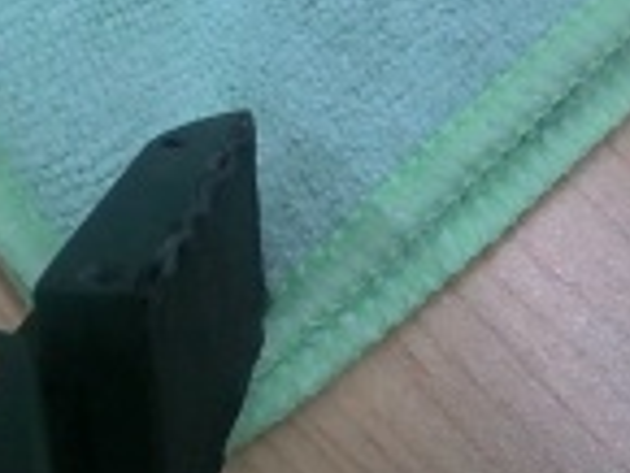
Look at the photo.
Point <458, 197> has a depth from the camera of 11 cm.
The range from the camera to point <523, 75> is 11 cm.
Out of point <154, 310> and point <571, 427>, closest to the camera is point <154, 310>.
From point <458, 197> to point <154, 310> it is 5 cm.
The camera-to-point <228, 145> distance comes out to 9 cm.
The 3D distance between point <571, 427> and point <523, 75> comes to 4 cm.
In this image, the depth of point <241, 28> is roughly 10 cm.
